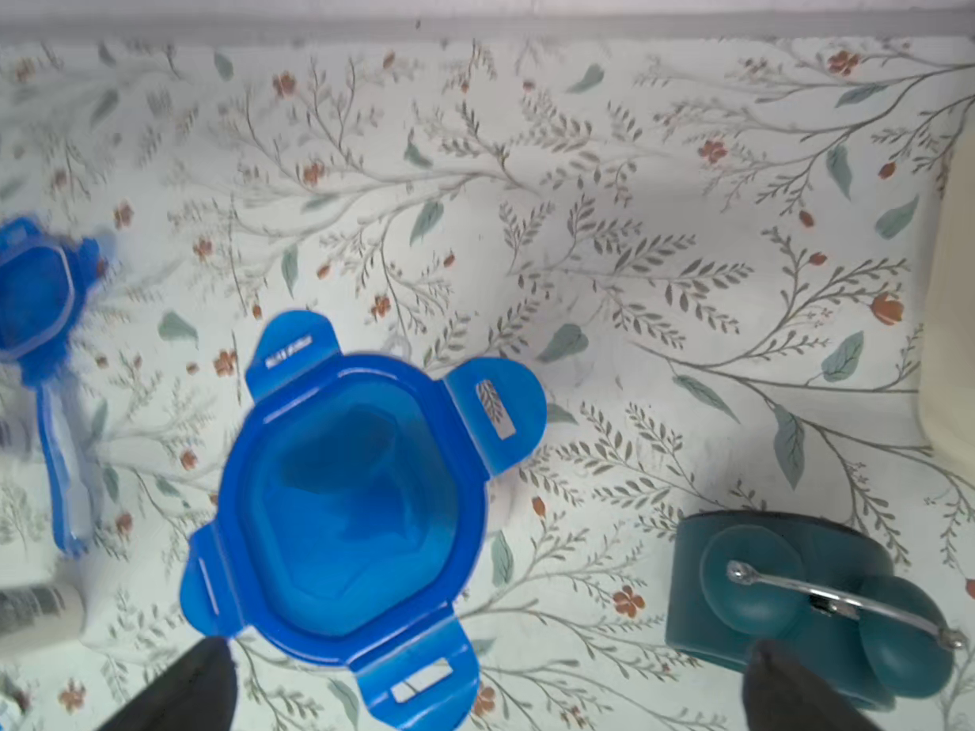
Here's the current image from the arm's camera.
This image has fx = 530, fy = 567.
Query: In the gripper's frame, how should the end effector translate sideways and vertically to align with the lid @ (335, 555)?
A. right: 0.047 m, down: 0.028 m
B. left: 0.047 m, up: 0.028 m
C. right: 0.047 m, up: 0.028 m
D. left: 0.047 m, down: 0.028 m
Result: D
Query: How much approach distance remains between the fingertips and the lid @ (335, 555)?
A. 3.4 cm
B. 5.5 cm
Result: B
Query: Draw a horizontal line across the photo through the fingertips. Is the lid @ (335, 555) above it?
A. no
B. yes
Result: B
